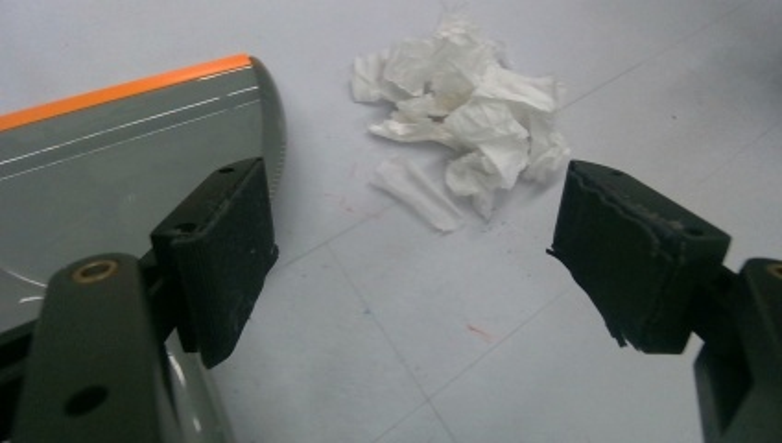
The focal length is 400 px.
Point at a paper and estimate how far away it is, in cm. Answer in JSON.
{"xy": [476, 107], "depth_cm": 21.2}
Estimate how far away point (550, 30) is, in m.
0.30
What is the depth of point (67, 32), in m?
0.24
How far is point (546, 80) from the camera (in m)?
0.26
